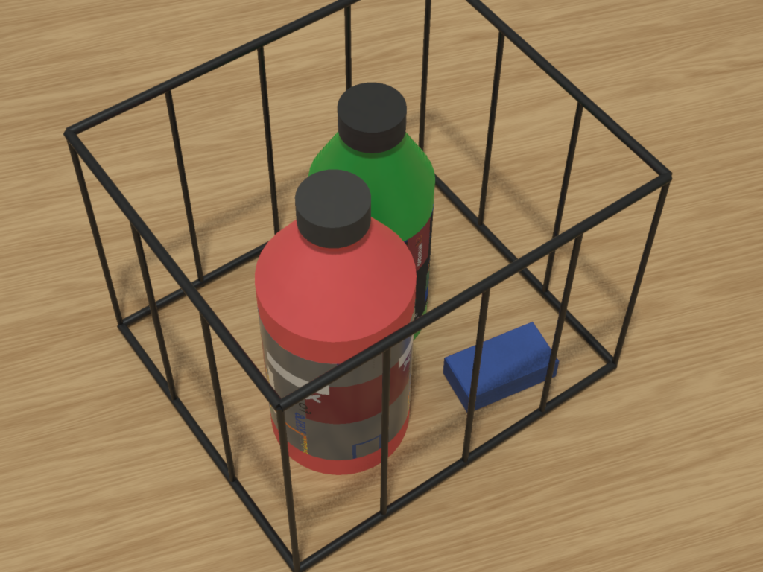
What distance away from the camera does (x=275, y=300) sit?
52.9cm

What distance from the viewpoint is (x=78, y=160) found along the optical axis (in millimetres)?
561

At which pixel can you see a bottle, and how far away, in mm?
[332,316], 521 mm

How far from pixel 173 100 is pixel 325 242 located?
0.967 feet

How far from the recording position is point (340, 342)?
1.723 ft

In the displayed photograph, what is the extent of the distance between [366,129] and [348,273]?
0.069 m

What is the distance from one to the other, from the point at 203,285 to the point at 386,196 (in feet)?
0.507

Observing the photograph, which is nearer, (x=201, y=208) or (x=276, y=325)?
(x=276, y=325)

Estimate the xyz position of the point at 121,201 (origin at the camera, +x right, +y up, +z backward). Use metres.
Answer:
(-0.106, 0.034, -0.522)

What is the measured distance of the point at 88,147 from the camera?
741mm

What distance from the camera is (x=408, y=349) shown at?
56.8 cm

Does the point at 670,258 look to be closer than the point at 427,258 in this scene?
No

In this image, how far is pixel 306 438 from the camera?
59.5 cm

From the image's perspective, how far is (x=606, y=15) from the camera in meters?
0.811

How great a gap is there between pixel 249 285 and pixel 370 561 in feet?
0.559

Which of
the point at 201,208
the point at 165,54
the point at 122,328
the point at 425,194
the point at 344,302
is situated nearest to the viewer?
the point at 344,302

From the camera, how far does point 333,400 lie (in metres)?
0.562

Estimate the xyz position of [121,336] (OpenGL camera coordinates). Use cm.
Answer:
(-13.5, -2.6, -66.4)
